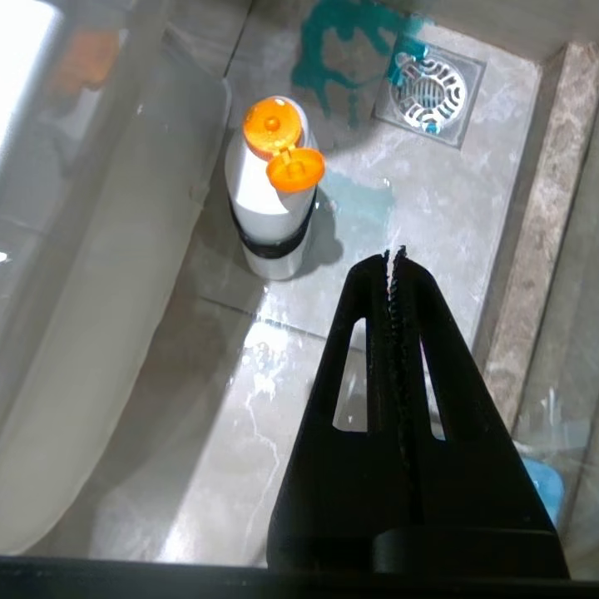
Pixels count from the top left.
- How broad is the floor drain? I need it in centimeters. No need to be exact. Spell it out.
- Ten centimetres
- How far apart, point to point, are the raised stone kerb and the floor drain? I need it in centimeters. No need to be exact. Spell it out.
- Nineteen centimetres
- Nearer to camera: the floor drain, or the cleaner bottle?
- The cleaner bottle
